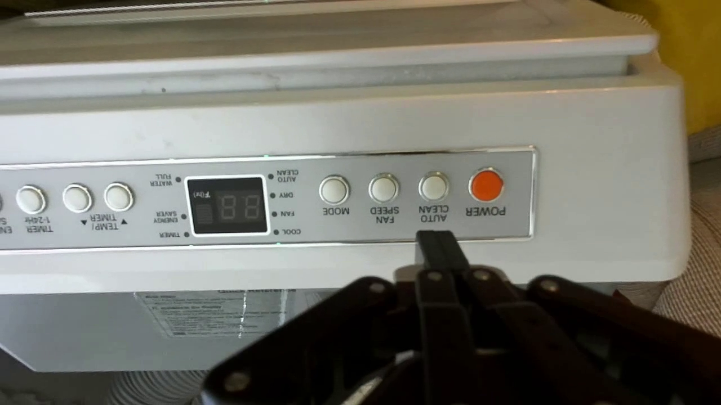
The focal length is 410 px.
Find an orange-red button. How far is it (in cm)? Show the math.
Pixel: (486, 181)
Edge pixels: (474, 197), (498, 173)
Apparent size = sqrt((498 - 474)**2 + (197 - 173)**2) = 34 px
True size ~ 1.7 cm
Distance = focal length * true size / apparent size = 410 * 1.7 / 34 = 20.5 cm
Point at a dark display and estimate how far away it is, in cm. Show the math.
Pixel: (226, 198)
Edge pixels: (190, 206), (265, 204)
Apparent size = sqrt((265 - 190)**2 + (206 - 204)**2) = 75 px
True size ~ 4.0 cm
Distance = focal length * true size / apparent size = 410 * 4.0 / 75 = 21.9 cm
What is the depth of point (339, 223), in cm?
21.9
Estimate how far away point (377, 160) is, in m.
0.211
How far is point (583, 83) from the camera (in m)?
0.205
